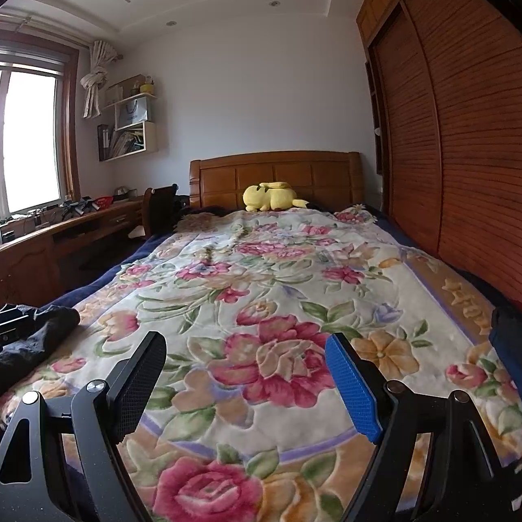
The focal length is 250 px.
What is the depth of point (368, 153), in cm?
174.9
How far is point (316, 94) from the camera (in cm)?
164.9
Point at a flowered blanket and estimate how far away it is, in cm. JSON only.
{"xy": [246, 432], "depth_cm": 31.2}
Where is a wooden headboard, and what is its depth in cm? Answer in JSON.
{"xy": [327, 179], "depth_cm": 181.5}
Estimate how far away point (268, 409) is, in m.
0.356
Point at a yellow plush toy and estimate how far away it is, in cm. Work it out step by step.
Position in the image: (275, 195)
Edge pixels: (243, 198), (296, 194)
Apparent size = √((296 - 243)² + (198 - 194)²) = 53 px
Actual size ≈ 37.6 cm
Depth = focal length · actual size / apparent size = 250 · 37.6 / 53 = 177.4 cm
